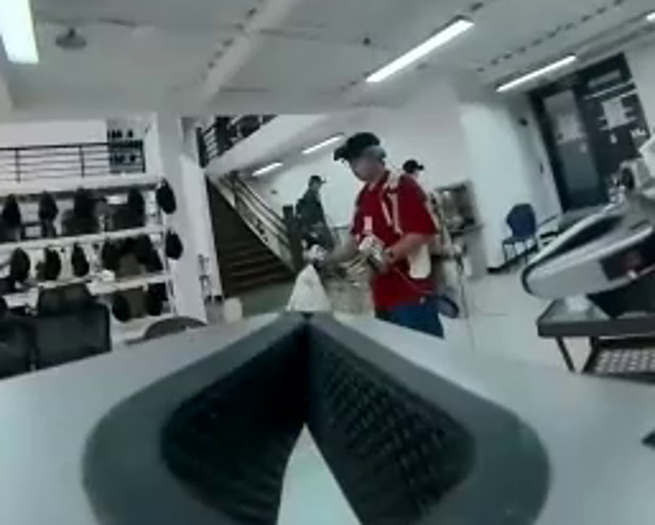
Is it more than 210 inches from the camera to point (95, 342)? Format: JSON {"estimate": false}
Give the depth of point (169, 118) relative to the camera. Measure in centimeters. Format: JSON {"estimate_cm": 354.0}
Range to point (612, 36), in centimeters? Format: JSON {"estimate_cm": 374.7}
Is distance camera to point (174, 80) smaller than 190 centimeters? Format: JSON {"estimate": false}
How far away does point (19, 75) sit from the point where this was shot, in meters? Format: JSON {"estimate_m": 2.403}
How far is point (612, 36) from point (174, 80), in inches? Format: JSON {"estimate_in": 212.7}
